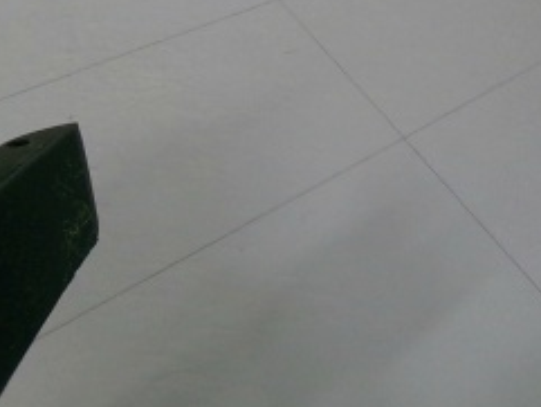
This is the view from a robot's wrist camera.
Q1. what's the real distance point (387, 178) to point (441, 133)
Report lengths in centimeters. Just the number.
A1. 3.3

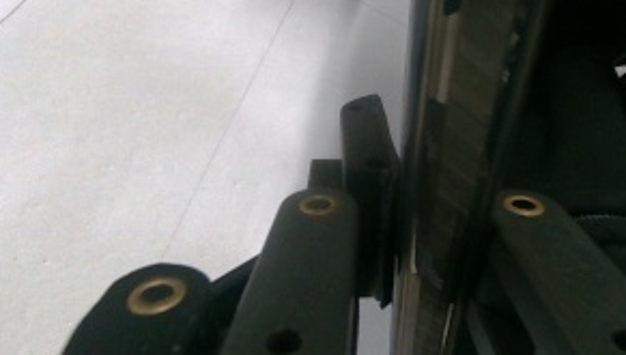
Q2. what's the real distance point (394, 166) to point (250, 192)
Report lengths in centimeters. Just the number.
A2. 10.6

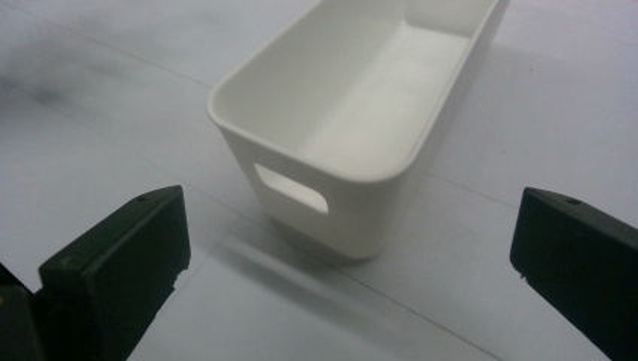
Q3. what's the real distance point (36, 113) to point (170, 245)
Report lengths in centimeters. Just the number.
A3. 33.0

